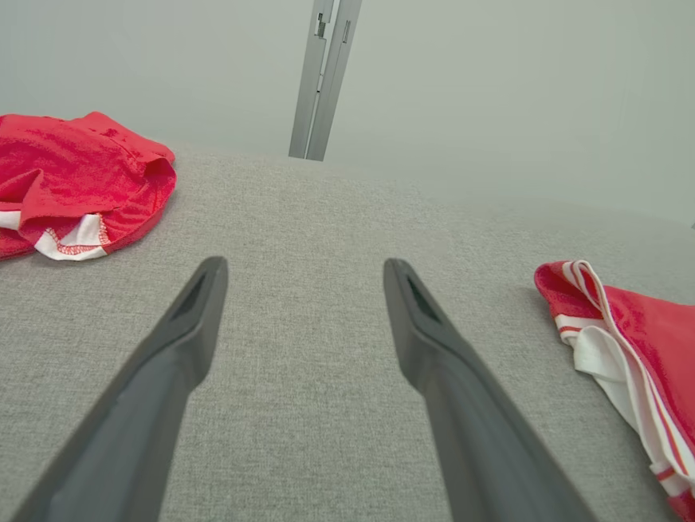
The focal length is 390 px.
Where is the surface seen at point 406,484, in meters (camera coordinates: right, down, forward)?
(0.028, 0.107, 0.192)

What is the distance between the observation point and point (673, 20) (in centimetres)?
73.8

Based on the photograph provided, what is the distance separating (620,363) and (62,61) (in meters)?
0.85

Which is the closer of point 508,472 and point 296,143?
point 508,472

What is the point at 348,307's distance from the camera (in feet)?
0.87

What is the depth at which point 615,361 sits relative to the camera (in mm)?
270

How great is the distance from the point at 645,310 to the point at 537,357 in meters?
0.09

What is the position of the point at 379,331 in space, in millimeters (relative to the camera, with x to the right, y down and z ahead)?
(20, 45, 256)

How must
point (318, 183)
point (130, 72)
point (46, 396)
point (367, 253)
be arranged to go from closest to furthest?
point (46, 396), point (367, 253), point (318, 183), point (130, 72)

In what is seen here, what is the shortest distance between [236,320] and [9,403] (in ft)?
0.39

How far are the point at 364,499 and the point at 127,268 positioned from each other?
0.19 m

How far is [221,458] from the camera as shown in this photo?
0.571ft

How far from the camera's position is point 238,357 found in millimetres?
213

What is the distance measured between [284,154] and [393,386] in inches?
24.77

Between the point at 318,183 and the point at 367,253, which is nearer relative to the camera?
the point at 367,253

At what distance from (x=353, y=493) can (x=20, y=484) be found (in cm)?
14.3

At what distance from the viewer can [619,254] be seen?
1.464 feet

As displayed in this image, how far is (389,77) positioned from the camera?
0.72 m

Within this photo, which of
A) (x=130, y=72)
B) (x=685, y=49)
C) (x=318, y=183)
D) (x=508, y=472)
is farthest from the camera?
(x=685, y=49)

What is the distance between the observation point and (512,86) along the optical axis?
768 millimetres

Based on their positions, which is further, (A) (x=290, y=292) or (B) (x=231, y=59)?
(B) (x=231, y=59)

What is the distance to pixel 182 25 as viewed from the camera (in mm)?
606

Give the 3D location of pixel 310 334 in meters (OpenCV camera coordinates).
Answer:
(-0.023, 0.045, 0.238)
